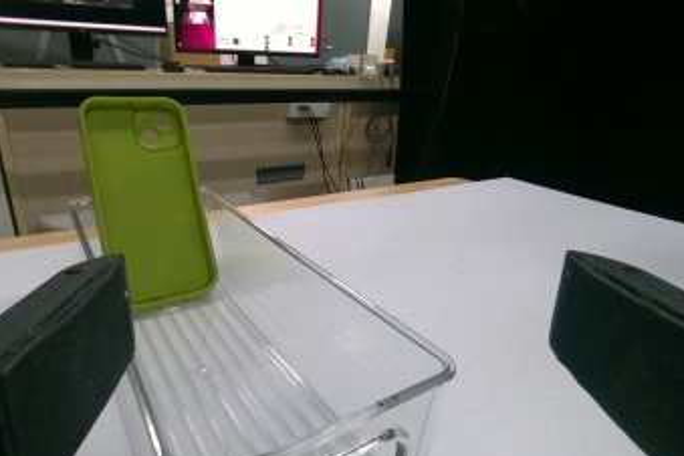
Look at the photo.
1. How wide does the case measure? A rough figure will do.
7 centimeters
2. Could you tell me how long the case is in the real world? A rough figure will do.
16 centimeters
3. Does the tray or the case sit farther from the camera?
the case
